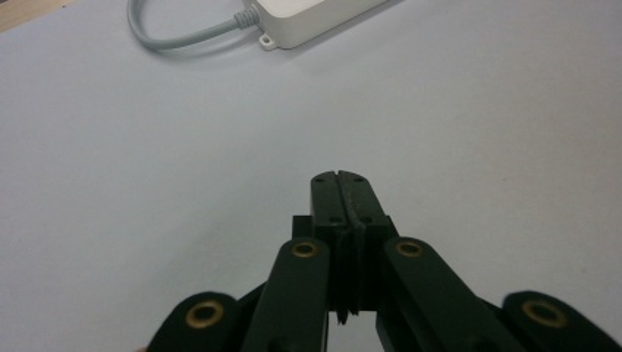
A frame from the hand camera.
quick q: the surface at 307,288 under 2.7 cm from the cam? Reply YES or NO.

NO.

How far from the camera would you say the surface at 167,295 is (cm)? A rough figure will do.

About 17 cm.

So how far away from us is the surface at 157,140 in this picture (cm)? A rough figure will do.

About 21 cm.

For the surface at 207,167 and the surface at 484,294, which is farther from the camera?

The surface at 207,167.

